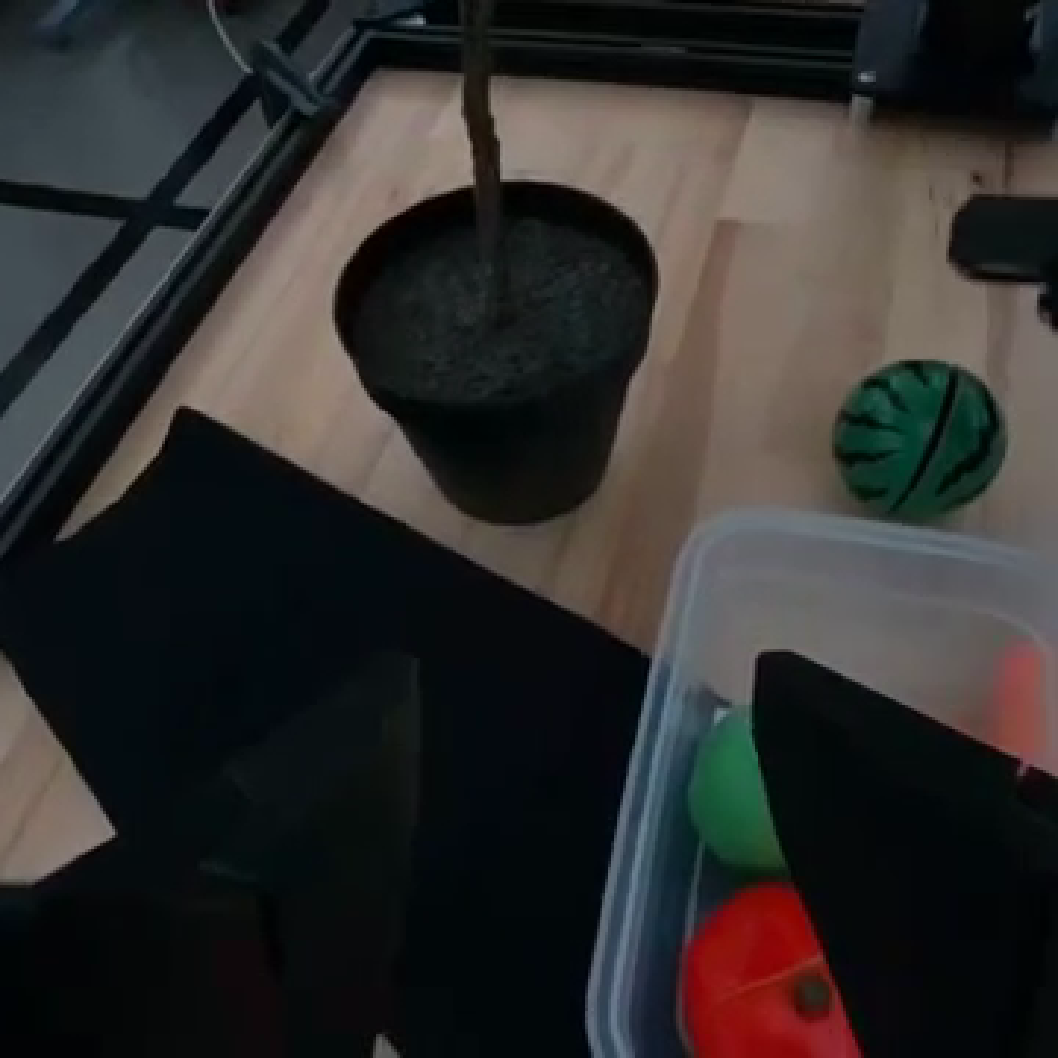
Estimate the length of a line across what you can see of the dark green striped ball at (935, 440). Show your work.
Real size: about 6.3 cm
Endpoints: (833, 440), (1006, 440)
Size in the image = 1006 - 833 = 173 px
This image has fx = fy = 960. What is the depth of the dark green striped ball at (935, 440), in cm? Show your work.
Depth = focal length * real size / size in the image = 960 * 6.3 / 173 = 35.0 cm
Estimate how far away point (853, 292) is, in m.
0.482
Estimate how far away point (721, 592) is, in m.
0.317
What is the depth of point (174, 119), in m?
2.277
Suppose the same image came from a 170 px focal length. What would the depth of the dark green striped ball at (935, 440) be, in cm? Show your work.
Depth = focal length * real size / size in the image = 170 * 6.3 / 173 = 6.2 cm
